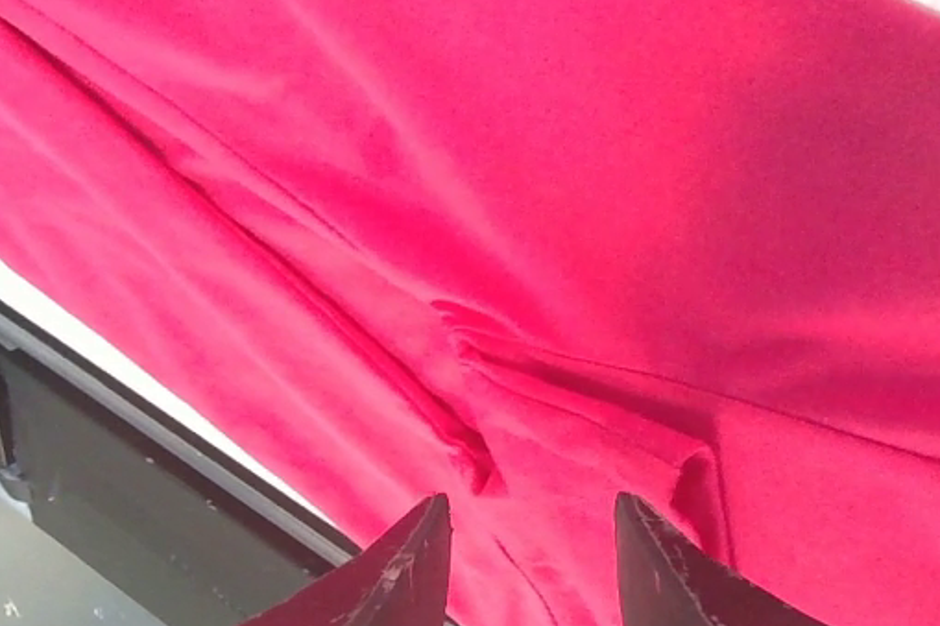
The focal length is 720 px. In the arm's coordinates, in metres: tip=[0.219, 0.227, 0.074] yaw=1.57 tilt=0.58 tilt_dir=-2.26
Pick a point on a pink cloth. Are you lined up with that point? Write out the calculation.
Pink cloth: at (754, 252)
Spot straight below the gripper: (599, 419)
Error right in the picture ≈ 0.029 m
Error up in the picture ≈ 0.042 m
Picture right, in the arm's axes = (cos(yaw), sin(yaw)) = (cos(1.57), sin(1.57)) = (0.001, 1.000)
Picture up, in the arm's axes = (-sin(yaw), cos(yaw)) = (-1.000, 0.001)
Move = error right * picture right + error up * picture up = 0.029 * (0.001, 1.000) + 0.042 * (-1.000, 0.001) = (-0.042, 0.029) m
Target = tip + move = (0.219, 0.227) + (-0.042, 0.029) = (0.177, 0.256) m
Distance to move = sqrt((-0.042)^2 + 0.029^2) = 0.051 m
Lined up (within 0.02 m)? 0.051 >= 0.02, so no
